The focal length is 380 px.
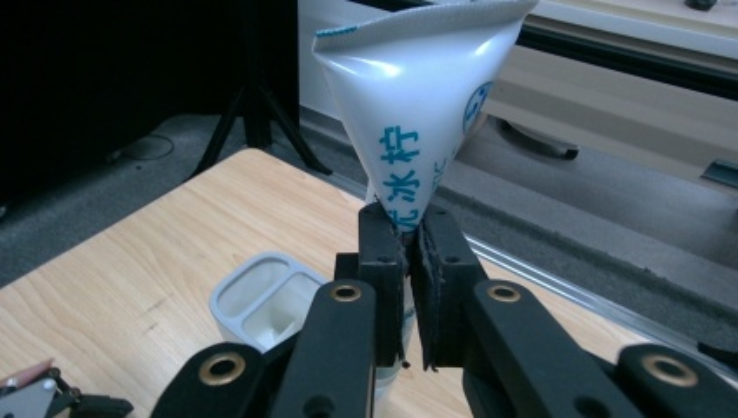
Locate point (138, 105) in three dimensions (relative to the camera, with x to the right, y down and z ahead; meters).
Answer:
(-0.848, -0.381, 1.387)

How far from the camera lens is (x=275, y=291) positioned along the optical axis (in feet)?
0.992

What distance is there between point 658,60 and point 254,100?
4.186 ft

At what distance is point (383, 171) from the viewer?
0.086 m

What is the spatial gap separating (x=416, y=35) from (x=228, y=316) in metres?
0.290

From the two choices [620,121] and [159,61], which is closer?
[620,121]

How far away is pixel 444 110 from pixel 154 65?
5.211ft

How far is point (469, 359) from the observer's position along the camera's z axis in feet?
0.252

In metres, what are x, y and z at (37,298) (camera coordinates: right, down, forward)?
(-0.354, 0.096, 0.402)

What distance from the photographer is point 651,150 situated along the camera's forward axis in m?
1.162

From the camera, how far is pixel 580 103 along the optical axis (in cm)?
119.6

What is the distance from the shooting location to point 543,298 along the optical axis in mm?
449

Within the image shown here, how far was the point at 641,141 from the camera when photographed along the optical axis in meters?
1.165

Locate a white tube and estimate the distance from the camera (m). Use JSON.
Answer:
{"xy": [418, 96], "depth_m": 0.076}

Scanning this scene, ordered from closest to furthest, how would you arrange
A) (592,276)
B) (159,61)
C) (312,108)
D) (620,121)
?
(620,121), (592,276), (159,61), (312,108)

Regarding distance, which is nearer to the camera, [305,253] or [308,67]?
[305,253]

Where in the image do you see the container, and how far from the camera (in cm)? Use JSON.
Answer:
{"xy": [263, 305], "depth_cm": 29.5}

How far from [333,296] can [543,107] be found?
1376mm

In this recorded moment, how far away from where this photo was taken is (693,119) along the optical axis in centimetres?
106.8
